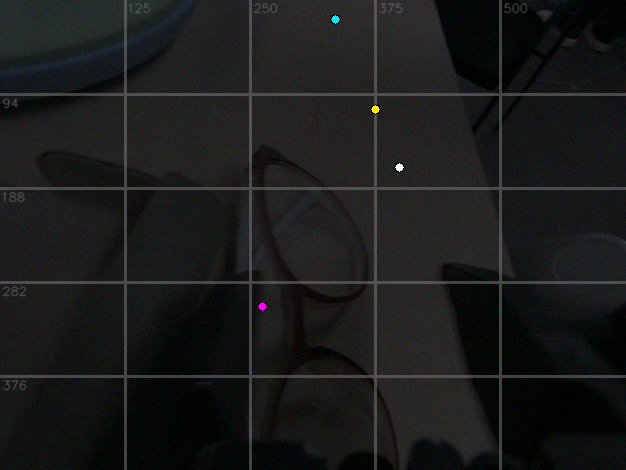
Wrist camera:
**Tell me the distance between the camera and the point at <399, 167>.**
Its depth is about 16.3cm.

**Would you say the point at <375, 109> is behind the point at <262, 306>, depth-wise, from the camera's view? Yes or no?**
Yes

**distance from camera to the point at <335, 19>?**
Approximately 21.0cm.

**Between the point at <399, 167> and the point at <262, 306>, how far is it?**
It comes to 8.6cm.

